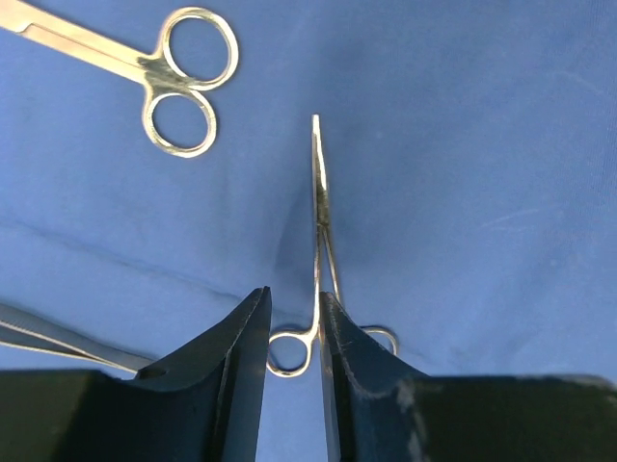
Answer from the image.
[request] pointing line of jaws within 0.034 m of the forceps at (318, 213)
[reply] Yes.
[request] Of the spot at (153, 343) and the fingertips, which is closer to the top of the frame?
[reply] The fingertips.
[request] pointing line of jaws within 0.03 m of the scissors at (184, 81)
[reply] No.
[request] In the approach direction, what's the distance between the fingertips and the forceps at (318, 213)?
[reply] 0.031 m.
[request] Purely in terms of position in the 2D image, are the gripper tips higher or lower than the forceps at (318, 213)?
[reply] Lower.
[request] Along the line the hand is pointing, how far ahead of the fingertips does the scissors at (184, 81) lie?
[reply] 0.053 m.
